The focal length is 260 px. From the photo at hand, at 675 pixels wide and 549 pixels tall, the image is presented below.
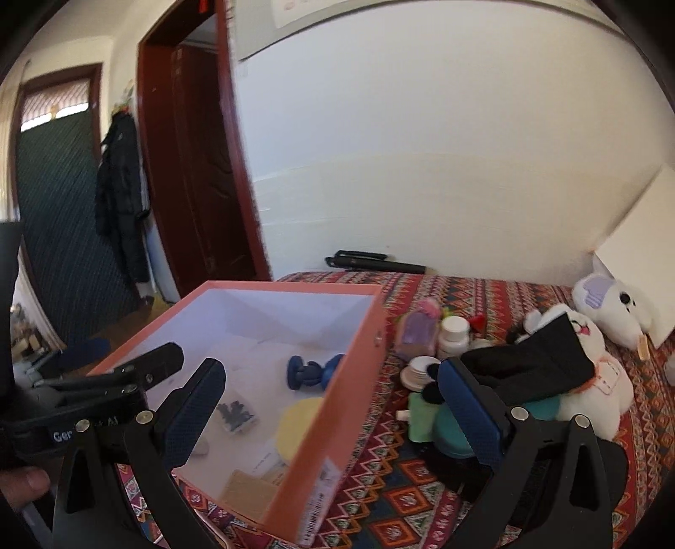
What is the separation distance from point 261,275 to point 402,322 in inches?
31.16

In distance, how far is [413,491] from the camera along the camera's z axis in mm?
194

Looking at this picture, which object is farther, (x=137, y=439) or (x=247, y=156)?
(x=247, y=156)

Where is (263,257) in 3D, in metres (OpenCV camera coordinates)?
(-0.272, -0.114, 1.000)

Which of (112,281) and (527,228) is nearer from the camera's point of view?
(527,228)

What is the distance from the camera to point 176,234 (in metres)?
1.44

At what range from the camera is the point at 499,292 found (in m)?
0.50

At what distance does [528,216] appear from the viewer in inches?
19.77

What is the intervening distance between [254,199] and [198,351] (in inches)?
25.71

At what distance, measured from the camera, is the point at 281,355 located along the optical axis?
1.371 feet

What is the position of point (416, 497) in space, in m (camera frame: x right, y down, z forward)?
(0.084, 0.212, 0.187)

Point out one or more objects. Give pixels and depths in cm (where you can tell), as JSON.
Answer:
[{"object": "white plush rabbit", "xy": [590, 379]}, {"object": "white bottle", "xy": [453, 335], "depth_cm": 31.4}, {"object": "black folded tripod", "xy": [376, 262], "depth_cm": 74.2}, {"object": "white board", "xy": [646, 254]}]

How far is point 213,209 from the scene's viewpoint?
5.347ft

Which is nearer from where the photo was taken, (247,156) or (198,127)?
(247,156)

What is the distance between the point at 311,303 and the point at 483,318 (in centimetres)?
30.0

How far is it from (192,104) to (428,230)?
5.677ft

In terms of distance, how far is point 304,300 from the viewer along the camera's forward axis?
386 mm

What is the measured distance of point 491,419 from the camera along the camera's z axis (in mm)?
61
